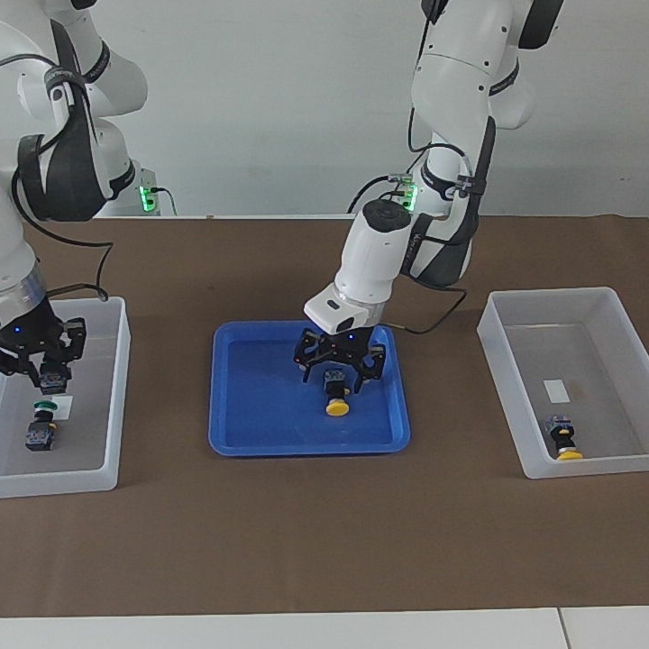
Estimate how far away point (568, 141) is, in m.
1.87
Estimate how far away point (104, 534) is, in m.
0.84
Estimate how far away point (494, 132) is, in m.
0.79
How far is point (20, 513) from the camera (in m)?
0.85
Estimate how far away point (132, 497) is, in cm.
87.4
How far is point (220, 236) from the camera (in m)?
1.21
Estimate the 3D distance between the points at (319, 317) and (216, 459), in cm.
29.8
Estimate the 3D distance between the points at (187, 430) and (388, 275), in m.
0.43
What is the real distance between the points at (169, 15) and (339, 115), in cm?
58.1
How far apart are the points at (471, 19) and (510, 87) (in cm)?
37.3
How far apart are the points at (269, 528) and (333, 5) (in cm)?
133.8
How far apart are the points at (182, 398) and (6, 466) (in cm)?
30.0
